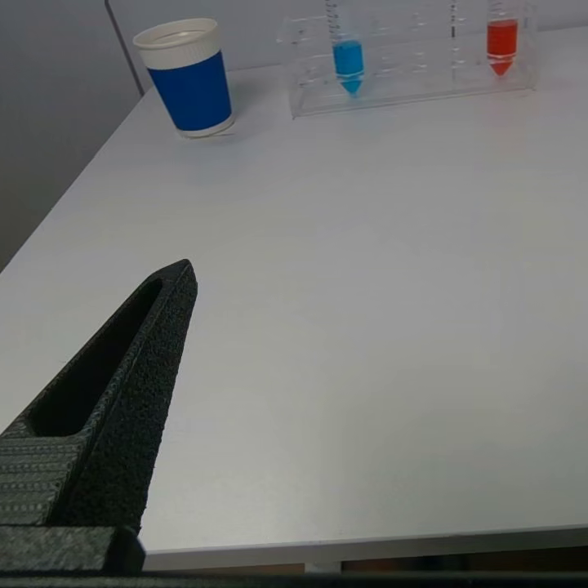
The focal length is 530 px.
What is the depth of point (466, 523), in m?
0.211
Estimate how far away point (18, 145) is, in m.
0.782
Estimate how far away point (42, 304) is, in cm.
35.5
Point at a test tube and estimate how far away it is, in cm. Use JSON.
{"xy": [349, 62], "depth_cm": 51.1}
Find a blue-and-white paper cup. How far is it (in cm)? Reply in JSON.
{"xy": [179, 46], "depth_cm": 46.5}
